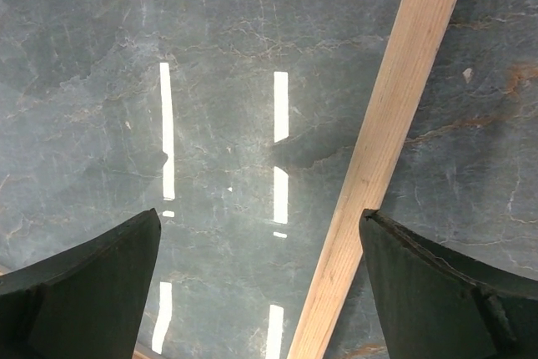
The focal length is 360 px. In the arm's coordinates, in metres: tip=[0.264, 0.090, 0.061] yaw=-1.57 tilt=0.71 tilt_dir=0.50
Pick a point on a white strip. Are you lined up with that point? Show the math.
White strip: pixel (164, 286)
Where the gripper would land if lowered straight down: (297, 182)
Error right in the image ~ -0.097 m
Error up in the image ~ -0.090 m
Image right, in the arm's axes = (cos(yaw), sin(yaw)) = (cos(-1.57), sin(-1.57)) = (0.001, -1.000)
Image up, in the arm's axes = (-sin(yaw), cos(yaw)) = (1.000, 0.001)
Move = error right * image right + error up * image up = -0.097 * (0.001, -1.000) + (-0.090) * (1.000, 0.001) = (-0.090, 0.097) m
New position = tip + move = (0.264, 0.090) + (-0.090, 0.097) = (0.174, 0.187) m
Distance to move = sqrt((-0.090)**2 + 0.097**2) = 0.132 m
Lined up (within 0.02 m)? 0.132 >= 0.02, so no
